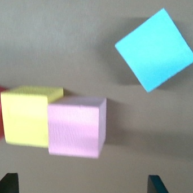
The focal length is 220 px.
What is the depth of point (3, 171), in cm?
35.2
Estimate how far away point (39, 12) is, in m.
0.29
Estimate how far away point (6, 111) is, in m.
0.26
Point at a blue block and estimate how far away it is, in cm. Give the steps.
Location: (156, 49)
Edge pixels: (130, 68), (181, 33)
Size in the image = sqrt((181 - 130)**2 + (68 - 33)**2) = 62 px
Physical size ~ 6.0 cm
Distance from the camera = focal length * physical size / size in the image = 220 * 6.0 / 62 = 21.3 cm
